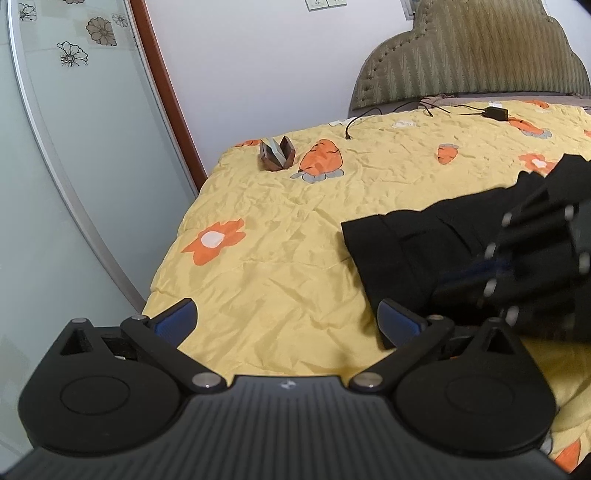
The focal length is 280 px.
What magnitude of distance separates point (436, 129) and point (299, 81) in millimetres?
700

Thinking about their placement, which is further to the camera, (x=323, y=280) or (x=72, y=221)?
(x=72, y=221)

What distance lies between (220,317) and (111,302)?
0.413 m

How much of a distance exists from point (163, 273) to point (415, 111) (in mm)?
826

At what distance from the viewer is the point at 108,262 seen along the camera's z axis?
0.517 m

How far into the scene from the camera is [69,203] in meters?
0.422

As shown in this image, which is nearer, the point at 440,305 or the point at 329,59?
the point at 440,305

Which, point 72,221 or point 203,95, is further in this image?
point 203,95

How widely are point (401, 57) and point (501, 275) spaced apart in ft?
3.946

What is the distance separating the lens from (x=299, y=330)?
219 millimetres

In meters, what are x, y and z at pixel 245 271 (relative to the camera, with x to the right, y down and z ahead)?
(-0.048, 0.041, 0.302)

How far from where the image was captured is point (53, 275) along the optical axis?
13.90 inches

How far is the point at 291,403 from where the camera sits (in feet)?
0.172

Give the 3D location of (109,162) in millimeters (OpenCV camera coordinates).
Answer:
(-489, -197, 623)

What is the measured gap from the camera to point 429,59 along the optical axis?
943 mm

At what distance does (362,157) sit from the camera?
515 mm

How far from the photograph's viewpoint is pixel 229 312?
0.832ft

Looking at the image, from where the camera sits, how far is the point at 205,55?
0.961 meters

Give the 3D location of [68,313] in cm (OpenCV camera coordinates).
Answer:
(-39.9, 14.4, 36.9)

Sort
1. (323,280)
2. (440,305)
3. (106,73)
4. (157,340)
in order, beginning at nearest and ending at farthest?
(157,340), (440,305), (323,280), (106,73)

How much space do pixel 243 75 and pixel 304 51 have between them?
0.922ft

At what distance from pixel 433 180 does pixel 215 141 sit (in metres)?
1.028

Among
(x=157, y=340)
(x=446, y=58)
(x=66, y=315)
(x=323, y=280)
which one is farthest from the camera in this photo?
(x=446, y=58)
